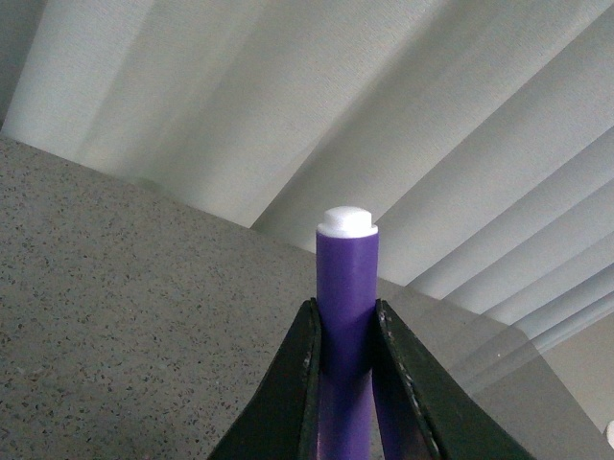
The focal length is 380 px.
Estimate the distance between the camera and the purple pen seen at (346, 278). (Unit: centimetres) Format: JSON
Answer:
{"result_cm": 8.6}
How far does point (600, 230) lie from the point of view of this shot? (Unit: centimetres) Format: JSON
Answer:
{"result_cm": 65.5}
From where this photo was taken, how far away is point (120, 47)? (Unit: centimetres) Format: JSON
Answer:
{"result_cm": 25.9}
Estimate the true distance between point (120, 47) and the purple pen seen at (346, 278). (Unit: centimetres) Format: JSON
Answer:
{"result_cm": 26.1}
